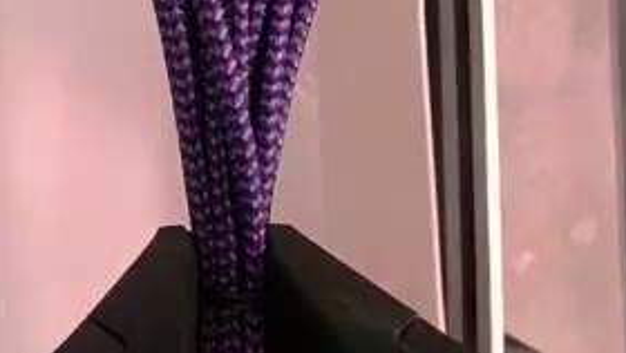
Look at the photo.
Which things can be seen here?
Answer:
Purple braided cords, black gripper fingers, pale and dark upright strips, pinkish background
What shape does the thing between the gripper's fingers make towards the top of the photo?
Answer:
It fans out into a narrow V, wider at the top than where it is gripped.
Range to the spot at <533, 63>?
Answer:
132.2 cm.
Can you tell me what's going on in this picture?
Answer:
A black gripper is holding a bunch of purple braided cords in front of a pinkish background with a pale upright strip on the right.
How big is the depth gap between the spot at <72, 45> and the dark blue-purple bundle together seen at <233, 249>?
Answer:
12.6 cm.
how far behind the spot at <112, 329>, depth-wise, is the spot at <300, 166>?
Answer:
18.4 cm.
